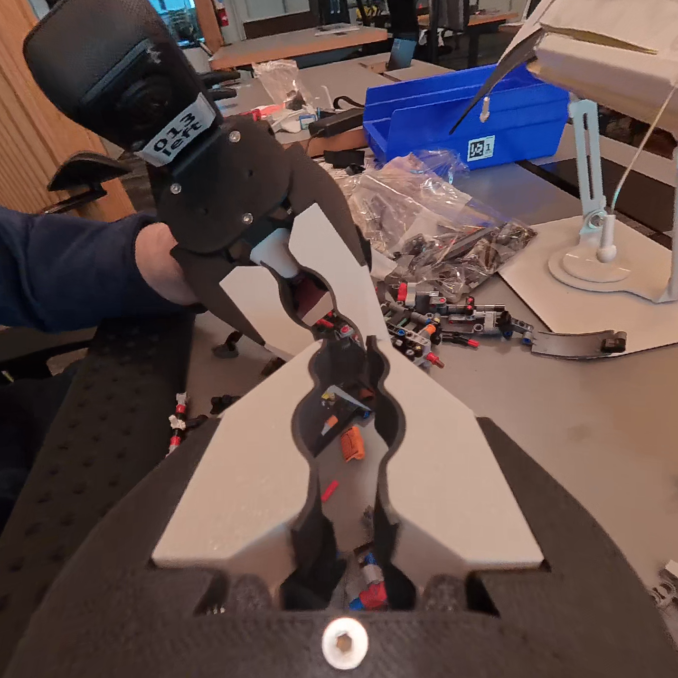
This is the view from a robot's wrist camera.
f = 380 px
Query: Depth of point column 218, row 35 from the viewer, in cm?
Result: Approximately 433.2 cm
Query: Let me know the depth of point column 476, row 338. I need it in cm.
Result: Approximately 33.8 cm
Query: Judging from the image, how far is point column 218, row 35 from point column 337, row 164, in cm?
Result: Approximately 469.7 cm
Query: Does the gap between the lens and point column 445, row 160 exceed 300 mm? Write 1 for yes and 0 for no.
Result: 1
